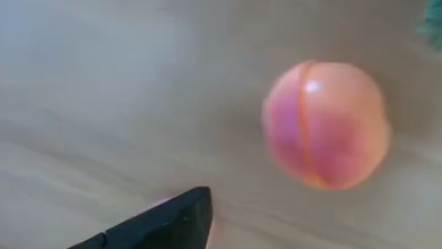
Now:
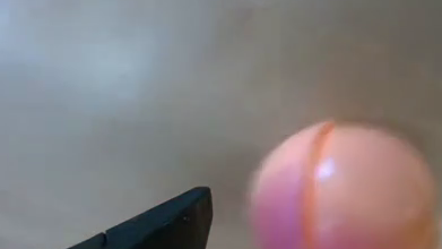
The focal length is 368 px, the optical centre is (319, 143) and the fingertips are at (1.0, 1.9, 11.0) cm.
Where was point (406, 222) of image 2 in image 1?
[366, 115]
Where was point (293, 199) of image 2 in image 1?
[292, 104]
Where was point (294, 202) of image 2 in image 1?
[293, 106]
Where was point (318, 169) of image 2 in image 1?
[306, 85]
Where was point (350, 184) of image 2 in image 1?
[329, 94]
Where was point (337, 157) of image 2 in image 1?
[319, 79]
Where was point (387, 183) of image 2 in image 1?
[353, 92]
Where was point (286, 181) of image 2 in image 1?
[287, 94]
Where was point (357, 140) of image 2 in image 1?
[333, 69]
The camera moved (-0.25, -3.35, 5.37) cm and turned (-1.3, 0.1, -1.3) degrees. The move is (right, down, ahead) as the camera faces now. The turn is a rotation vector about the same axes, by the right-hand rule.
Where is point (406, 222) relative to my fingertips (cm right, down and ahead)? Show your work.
In image 1: (366, 115)
Lens distortion: small
Without the rotation = (366, 115) rotated by (1.3, -0.1, 1.3) degrees = (366, 108)
Disparity in y = 108 - 222 = -114 px
Pixels from centre = 108 - 143 = -35 px
Depth = (focal length · move down - pixels from centre · move ahead) / disparity = (368 · (-3.35) - (-35) · 5.37) / (-114) = (-1232.8 - (-187.95)) / (-114) = -1044.85 / (-114) = 9.2 cm
Right of the camera = (x - centre x) · depth / focal length = (406 - 319) · 9.2 / 368 = 2.2 cm
Down from the camera = (y - centre y) · depth / focal length = (222 - 143) · 9.2 / 368 = 2.0 cm
Offset = (right, down, depth) - fingertips = (2.2, 2.0, 9.2) - (1.0, 1.9, 11.0) = (1.2, 0.1, -1.8) cm
Between the fingers? yes
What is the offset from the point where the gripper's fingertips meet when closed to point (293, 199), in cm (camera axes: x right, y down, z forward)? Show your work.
In image 1: (292, 104)
Lens distortion: small
Without the rotation = (292, 104) rotated by (1.3, -0.1, 1.3) degrees = (292, 95)
Disparity in y = 95 - 199 = -104 px
Pixels from centre = 95 - 143 = -48 px
Depth = (focal length · move down - pixels from centre · move ahead) / disparity = (368 · (-3.35) - (-48) · 5.37) / (-104) = (-1232.8 - (-257.76)) / (-104) = -975.04 / (-104) = 9.4 cm
Right of the camera = (x - centre x) · depth / focal length = (293 - 319) · 9.4 / 368 = -0.7 cm
Down from the camera = (y - centre y) · depth / focal length = (199 - 143) · 9.4 / 368 = 1.4 cm
Offset = (right, down, depth) - fingertips = (-0.7, 1.4, 9.4) - (1.0, 1.9, 11.0) = (-1.7, -0.5, -1.6) cm
Between the fingers? yes
